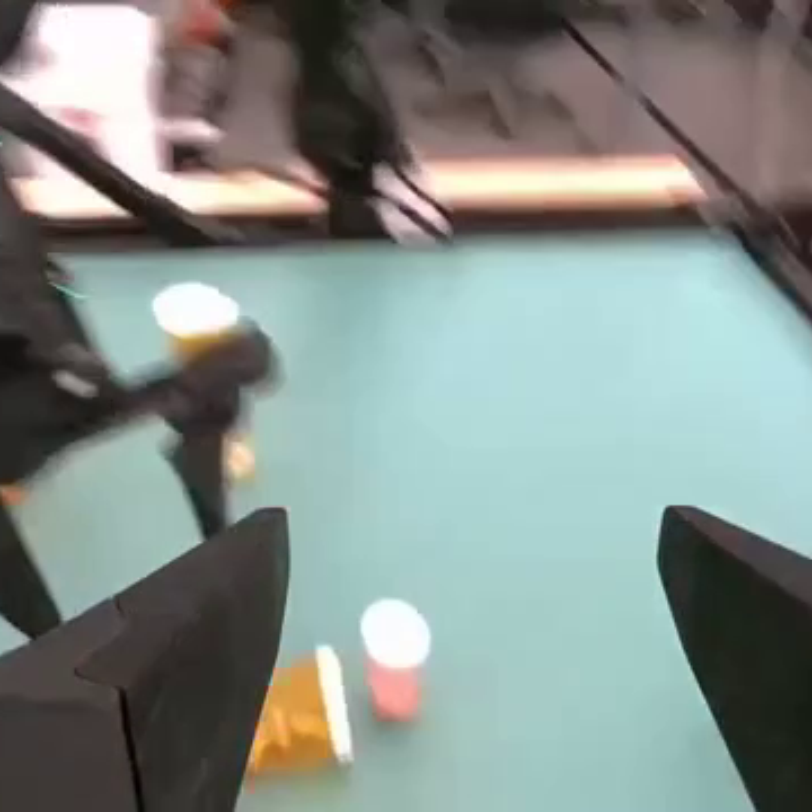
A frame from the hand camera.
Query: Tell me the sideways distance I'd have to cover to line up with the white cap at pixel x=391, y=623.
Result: 1.6 cm to the left
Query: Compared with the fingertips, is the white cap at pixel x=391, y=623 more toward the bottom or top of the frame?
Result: bottom
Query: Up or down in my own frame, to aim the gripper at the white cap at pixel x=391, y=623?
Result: down
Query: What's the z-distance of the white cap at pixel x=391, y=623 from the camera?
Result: roughly 30.9 cm
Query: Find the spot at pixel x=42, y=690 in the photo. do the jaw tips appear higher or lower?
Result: higher
